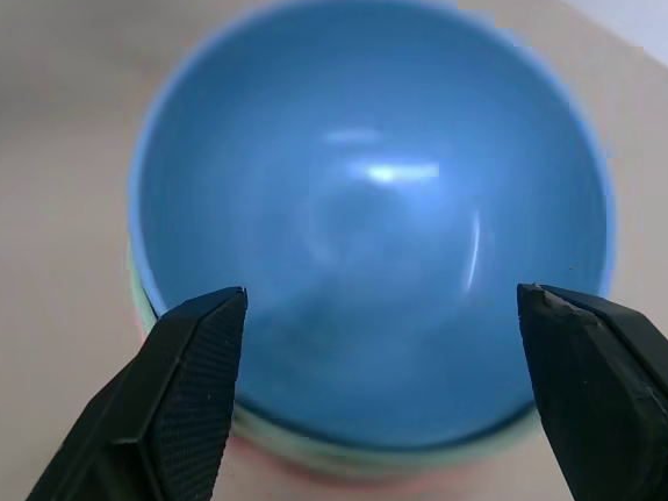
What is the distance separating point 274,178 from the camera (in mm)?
171

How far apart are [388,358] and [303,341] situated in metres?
0.029

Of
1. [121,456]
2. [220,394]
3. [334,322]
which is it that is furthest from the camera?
[334,322]

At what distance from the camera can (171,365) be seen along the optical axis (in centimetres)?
6.7

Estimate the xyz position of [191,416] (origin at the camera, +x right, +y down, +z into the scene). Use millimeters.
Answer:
(-21, 25, 69)

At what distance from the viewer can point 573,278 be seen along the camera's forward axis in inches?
5.75

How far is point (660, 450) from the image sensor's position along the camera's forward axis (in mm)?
57

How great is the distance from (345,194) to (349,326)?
5.2 centimetres

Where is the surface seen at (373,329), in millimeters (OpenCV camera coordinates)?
(14, 28, 164)

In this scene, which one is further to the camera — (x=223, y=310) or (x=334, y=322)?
(x=334, y=322)

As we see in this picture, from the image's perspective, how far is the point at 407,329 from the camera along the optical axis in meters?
0.165

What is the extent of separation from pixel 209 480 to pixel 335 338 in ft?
0.280

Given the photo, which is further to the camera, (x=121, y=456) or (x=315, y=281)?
(x=315, y=281)

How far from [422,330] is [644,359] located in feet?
0.334

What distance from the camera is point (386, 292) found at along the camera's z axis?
17.2cm

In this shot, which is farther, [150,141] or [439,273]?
[439,273]

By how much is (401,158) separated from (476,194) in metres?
0.033

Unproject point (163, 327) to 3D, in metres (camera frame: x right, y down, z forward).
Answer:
(-0.028, 0.013, 0.075)

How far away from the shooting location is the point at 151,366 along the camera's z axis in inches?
2.63

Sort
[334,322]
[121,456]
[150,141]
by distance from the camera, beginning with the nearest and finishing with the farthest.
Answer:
[121,456] < [150,141] < [334,322]

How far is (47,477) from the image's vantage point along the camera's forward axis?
5.6 cm

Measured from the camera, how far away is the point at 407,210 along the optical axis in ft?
0.596
